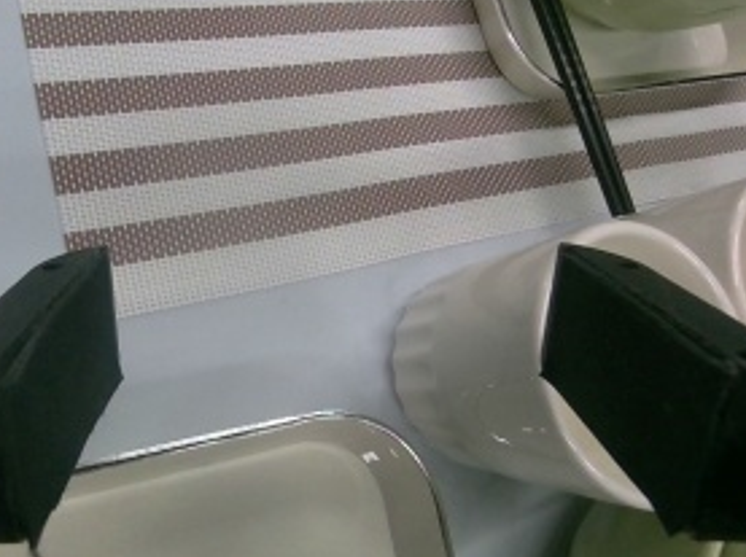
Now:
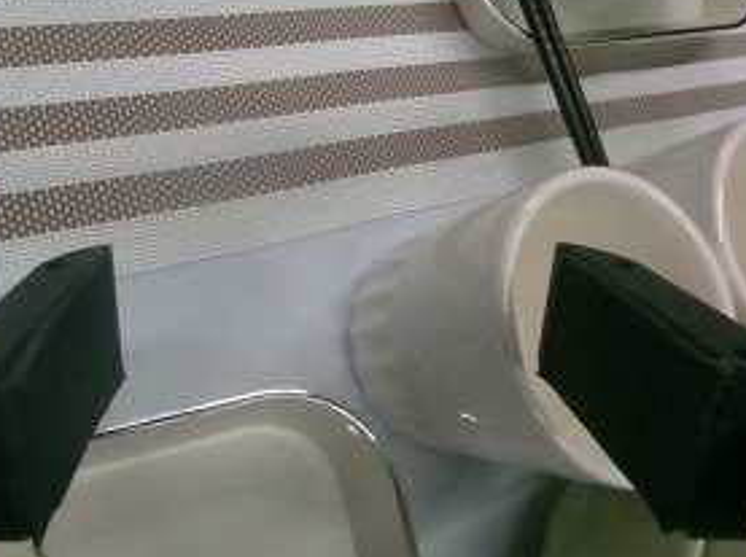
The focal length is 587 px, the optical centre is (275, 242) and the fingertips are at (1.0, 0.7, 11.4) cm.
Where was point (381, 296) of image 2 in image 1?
[423, 327]
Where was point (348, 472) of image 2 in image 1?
[390, 485]
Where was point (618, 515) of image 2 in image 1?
[638, 534]
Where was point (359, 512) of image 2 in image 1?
[400, 523]
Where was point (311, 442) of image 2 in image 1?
[355, 458]
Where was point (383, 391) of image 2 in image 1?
[423, 413]
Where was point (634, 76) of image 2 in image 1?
[659, 119]
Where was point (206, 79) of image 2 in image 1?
[261, 125]
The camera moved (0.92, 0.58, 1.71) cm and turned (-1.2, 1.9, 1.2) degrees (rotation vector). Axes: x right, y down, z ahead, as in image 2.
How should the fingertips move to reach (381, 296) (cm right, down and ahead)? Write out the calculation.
Same point in image 1: (423, 327)
Lens distortion: small
Corrected for the turn = (423, 327) rotated by (1.2, -1.9, -1.2) degrees = (404, 311)
Disparity in x = 404 - 381 = 23 px
Pixels from centre = 404 - 275 = 129 px
Depth = (focal length × move right - pixels from centre × move ahead) / disparity = (587 × 0.92 - 129 × 1.71) / 23 = (540.04 - 220.59) / 23 = 319.45 / 23 = 13.9 cm
Right of the camera = (x - centre x) × depth / focal length = (381 - 275) × 13.9 / 587 = 2.5 cm
Down from the camera = (y - centre y) × depth / focal length = (296 - 242) × 13.9 / 587 = 1.3 cm
Offset = (right, down, depth) - fingertips = (2.5, 1.3, 13.9) - (1.0, 0.7, 11.4) = (1.5, 0.6, 2.5) cm
Is that point where the fingertips would close? no
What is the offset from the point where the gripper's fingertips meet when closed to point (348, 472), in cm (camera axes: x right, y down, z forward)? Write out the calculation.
Same point in image 1: (390, 485)
Lens distortion: small
Corrected for the turn = (390, 485) rotated by (1.2, -1.9, -1.2) degrees = (374, 467)
Disparity in x = 374 - 348 = 26 px
Pixels from centre = 374 - 275 = 99 px
Depth = (focal length × move right - pixels from centre × move ahead) / disparity = (587 × 0.92 - 99 × 1.71) / 26 = (540.04 - 169.29) / 26 = 370.75 / 26 = 14.3 cm
Right of the camera = (x - centre x) × depth / focal length = (348 - 275) × 14.3 / 587 = 1.8 cm
Down from the camera = (y - centre y) × depth / focal length = (472 - 242) × 14.3 / 587 = 5.6 cm
Offset = (right, down, depth) - fingertips = (1.8, 5.6, 14.3) - (1.0, 0.7, 11.4) = (0.8, 4.9, 2.9) cm
Is that point where the fingertips would close? no
